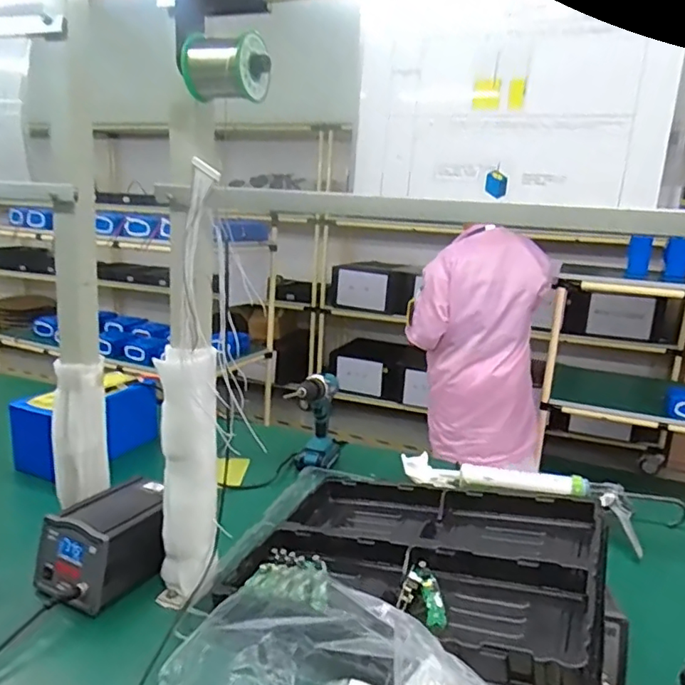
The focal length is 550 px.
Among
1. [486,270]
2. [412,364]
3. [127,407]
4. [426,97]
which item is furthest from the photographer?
[412,364]

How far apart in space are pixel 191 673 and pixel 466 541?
0.453 metres

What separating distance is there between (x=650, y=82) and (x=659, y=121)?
0.034m

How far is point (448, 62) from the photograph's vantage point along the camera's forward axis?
0.552 meters

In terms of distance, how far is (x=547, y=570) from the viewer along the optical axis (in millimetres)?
707

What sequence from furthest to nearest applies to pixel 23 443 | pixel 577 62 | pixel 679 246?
pixel 679 246 > pixel 23 443 > pixel 577 62

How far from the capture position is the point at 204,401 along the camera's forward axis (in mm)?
747

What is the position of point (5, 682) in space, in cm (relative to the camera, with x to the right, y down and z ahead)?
(-38.0, 38.3, 62.5)

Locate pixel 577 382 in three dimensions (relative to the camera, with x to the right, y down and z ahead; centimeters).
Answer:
(96.4, 16.2, 228.1)

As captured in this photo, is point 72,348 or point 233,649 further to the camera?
point 72,348

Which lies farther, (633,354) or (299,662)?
(633,354)

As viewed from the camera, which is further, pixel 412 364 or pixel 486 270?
pixel 412 364

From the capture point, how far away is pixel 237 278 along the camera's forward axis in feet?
7.167

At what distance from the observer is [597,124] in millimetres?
514

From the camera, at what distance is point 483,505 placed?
86.7 centimetres

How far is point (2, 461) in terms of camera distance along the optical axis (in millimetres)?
1237

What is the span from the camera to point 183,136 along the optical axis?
2.251 feet

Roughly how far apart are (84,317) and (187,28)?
1.409 ft

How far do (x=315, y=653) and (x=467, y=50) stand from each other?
660 millimetres

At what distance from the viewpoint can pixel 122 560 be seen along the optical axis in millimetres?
744

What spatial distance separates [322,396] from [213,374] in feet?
1.328

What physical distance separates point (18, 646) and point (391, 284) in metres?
2.379

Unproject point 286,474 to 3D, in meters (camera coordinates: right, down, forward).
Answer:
(-0.116, 0.273, 1.148)
